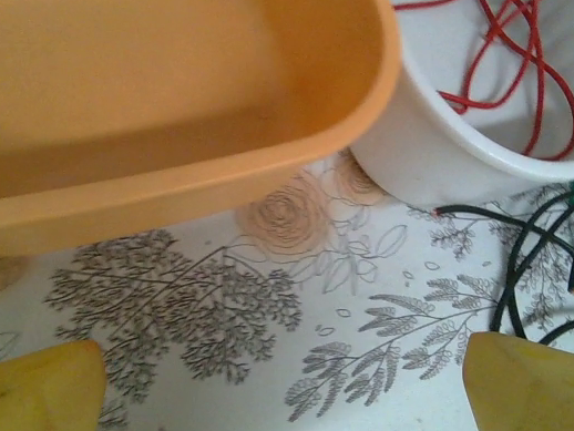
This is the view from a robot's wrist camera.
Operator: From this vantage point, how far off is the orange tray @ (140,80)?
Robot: Looks like 6.7 inches.
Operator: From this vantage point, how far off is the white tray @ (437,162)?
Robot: Looks like 5.8 inches.
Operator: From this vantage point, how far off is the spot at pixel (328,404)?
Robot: Looks like 6.1 inches.
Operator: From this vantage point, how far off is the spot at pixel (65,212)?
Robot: Looks like 3.3 inches.
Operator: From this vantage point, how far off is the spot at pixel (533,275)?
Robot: Looks like 8.0 inches.
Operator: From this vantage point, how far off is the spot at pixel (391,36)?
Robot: Looks like 5.0 inches.
